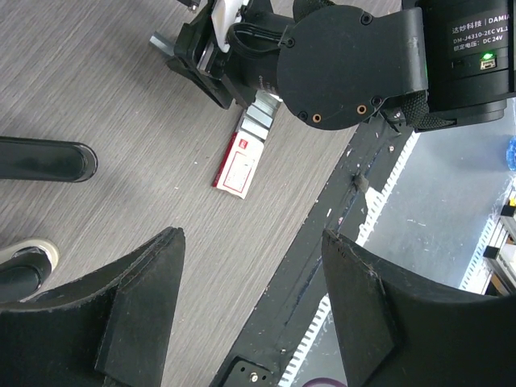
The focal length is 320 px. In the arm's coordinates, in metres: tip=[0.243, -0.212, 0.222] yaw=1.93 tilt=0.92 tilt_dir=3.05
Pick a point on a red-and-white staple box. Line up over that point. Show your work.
Red-and-white staple box: at (240, 165)
Going straight down, the gripper lands at: (153, 198)
Error right in the image ≈ 0.095 m
Error up in the image ≈ 0.035 m
Image right, in the arm's axes = (cos(yaw), sin(yaw)) = (cos(1.93), sin(1.93)) = (-0.352, 0.936)
Image up, in the arm's axes = (-sin(yaw), cos(yaw)) = (-0.936, -0.352)
Move = error right × image right + error up × image up = 0.095 × (-0.352, 0.936) + 0.035 × (-0.936, -0.352) = (-0.066, 0.077) m
Goal = tip + move = (0.243, -0.212) + (-0.066, 0.077) = (0.177, -0.135) m
Length of the move = √((-0.066)² + 0.077²) = 0.101 m
Already lined up (within 0.02 m)? 0.101 ≥ 0.02, so no
